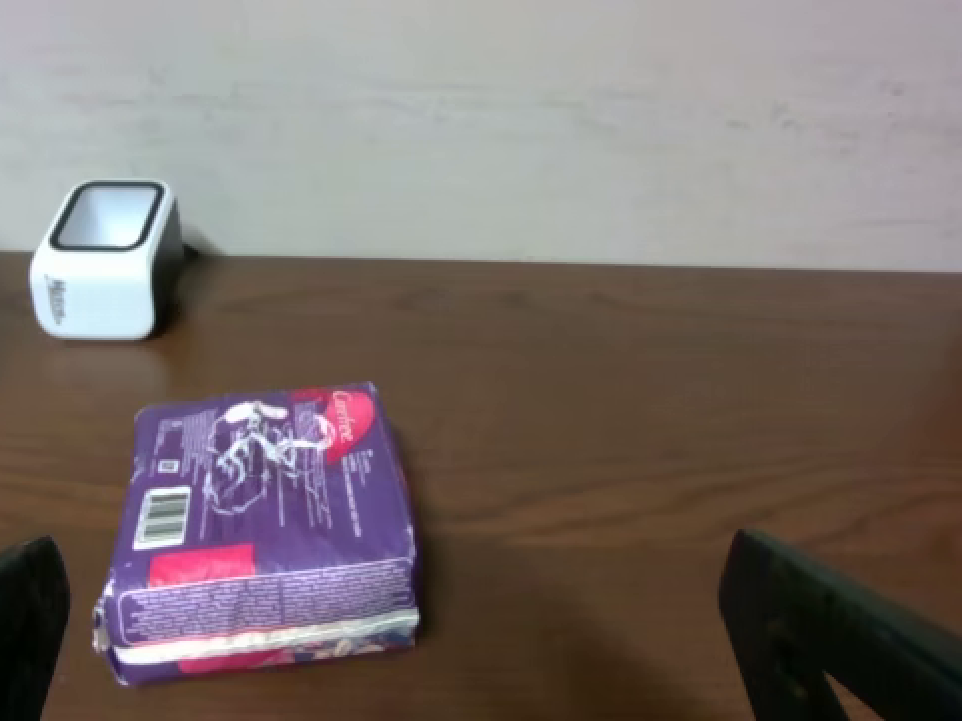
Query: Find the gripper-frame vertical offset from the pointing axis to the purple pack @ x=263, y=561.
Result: 8.7 cm down
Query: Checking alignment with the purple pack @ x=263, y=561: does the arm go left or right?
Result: left
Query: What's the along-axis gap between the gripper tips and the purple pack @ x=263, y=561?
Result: 10.3 cm
